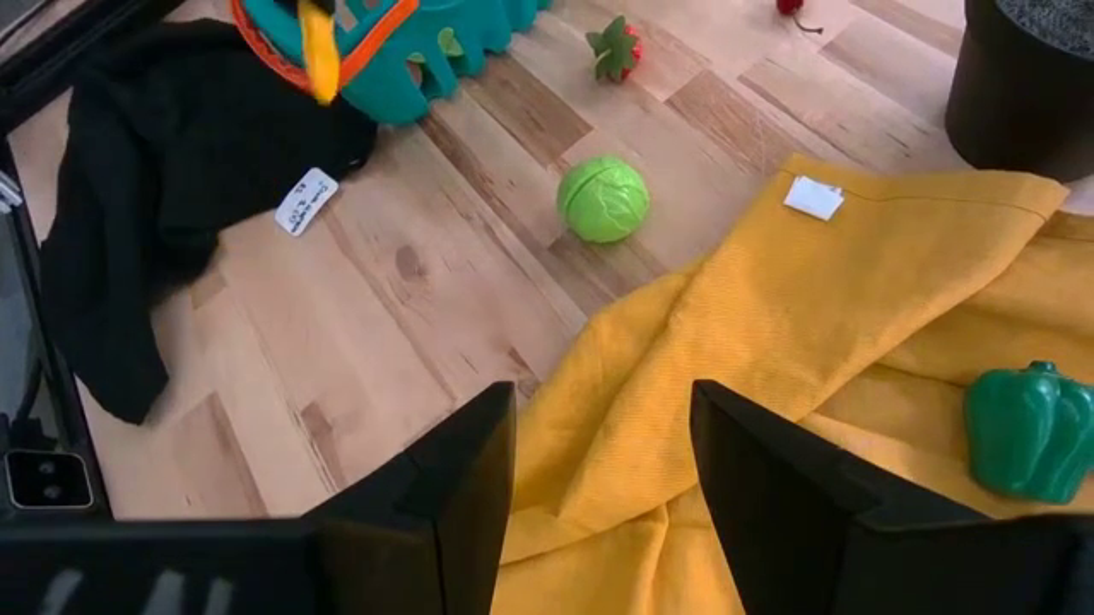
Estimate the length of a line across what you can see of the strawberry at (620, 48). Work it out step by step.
True span ≈ 2.9 cm
Opposite edges: (595, 54), (638, 45)
Span in the image = √((638 - 595)² + (54 - 45)²) = 44 px
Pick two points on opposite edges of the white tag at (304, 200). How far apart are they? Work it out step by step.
True span ≈ 5.2 cm
Opposite edges: (282, 228), (327, 174)
Span in the image = √((327 - 282)² + (228 - 174)²) = 70 px
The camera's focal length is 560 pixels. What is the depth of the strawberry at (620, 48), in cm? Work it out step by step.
Distance = focal length · true span / span in the image = 560 · 2.9 / 44 = 36.9 cm
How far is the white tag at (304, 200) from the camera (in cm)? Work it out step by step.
Distance = focal length · true span / span in the image = 560 · 5.2 / 70 = 41.6 cm
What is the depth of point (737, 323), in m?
0.281
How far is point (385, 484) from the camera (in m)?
0.066
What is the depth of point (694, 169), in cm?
34.3
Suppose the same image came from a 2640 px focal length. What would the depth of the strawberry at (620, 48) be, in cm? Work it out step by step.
Distance = focal length · true span / span in the image = 2640 · 2.9 / 44 = 174.0 cm
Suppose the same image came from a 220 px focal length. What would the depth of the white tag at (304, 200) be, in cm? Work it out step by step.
Distance = focal length · true span / span in the image = 220 · 5.2 / 70 = 16.3 cm
